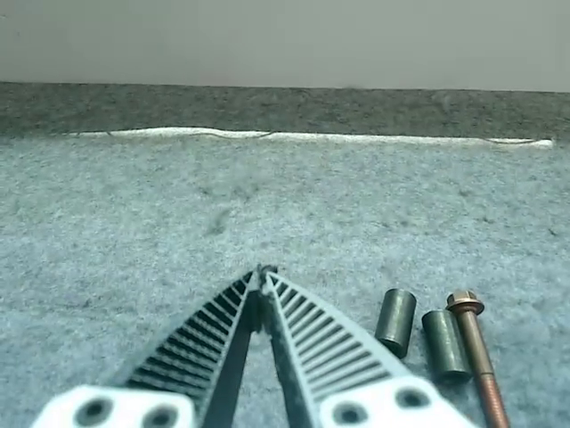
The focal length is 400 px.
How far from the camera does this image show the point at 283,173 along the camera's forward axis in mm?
334

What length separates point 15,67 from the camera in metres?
0.463

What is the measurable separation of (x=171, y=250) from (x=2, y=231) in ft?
0.424

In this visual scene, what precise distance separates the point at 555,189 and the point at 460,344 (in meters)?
0.183

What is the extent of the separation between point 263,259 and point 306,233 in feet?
0.126

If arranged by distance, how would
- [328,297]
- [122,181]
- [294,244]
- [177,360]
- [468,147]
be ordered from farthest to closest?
[468,147]
[122,181]
[294,244]
[328,297]
[177,360]

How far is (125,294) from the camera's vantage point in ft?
0.813

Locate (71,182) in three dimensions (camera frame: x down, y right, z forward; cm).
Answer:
(-2.5, -17.6, 33.1)

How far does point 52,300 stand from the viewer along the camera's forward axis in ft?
0.805

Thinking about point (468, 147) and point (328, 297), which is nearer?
point (328, 297)

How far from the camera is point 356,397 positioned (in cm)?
7.6

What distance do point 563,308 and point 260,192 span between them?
21.2 cm

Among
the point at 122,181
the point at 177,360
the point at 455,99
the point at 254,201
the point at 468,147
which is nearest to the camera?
the point at 177,360

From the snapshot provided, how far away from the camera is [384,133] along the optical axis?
0.376m

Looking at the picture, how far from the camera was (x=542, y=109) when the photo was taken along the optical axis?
0.403 m

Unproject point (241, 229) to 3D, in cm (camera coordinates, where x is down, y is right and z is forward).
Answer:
(1.2, -3.1, 28.5)

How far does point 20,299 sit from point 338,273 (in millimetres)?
198

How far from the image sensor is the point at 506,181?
321 mm

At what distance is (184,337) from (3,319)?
20.4 cm

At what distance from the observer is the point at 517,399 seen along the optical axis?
19.7 centimetres

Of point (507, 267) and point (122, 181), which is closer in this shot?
point (507, 267)

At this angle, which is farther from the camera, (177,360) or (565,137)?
(565,137)

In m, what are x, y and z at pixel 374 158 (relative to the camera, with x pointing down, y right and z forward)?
(-0.048, 0.077, 0.348)
